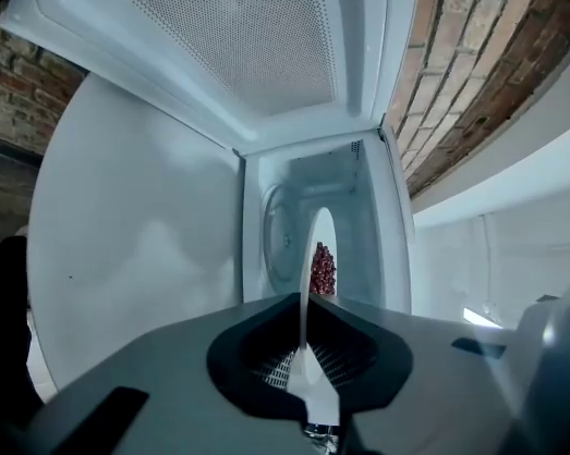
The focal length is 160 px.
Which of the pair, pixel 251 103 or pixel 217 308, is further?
pixel 217 308

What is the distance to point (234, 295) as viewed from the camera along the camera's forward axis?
0.823 ft

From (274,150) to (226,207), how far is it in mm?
124

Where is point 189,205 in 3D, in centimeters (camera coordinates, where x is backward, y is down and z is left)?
(-19.0, -2.6, 11.9)

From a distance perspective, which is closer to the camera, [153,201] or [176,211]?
[153,201]

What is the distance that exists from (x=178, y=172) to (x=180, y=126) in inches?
2.37

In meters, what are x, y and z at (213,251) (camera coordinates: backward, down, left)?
(-0.223, 0.035, 0.100)

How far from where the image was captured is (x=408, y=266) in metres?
0.173

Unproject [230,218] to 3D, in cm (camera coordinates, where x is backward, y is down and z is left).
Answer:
(-26.3, -1.4, 8.9)

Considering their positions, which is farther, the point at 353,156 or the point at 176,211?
the point at 353,156

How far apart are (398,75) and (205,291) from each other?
0.336 m

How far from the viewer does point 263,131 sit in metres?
0.215

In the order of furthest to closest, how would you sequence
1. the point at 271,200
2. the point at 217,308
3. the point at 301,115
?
the point at 271,200
the point at 217,308
the point at 301,115

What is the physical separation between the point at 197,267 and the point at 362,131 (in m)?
0.301

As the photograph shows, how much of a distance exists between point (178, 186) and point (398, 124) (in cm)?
49.1

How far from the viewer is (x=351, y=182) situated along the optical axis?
1.281ft

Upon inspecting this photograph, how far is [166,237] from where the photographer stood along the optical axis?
159 millimetres

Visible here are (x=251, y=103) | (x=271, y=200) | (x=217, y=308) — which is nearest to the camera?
(x=251, y=103)

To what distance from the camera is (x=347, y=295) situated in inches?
16.54

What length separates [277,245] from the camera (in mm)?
313

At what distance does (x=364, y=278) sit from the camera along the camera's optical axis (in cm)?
41.4

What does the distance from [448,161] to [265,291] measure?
82.1 centimetres

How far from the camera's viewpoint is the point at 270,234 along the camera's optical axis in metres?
0.289
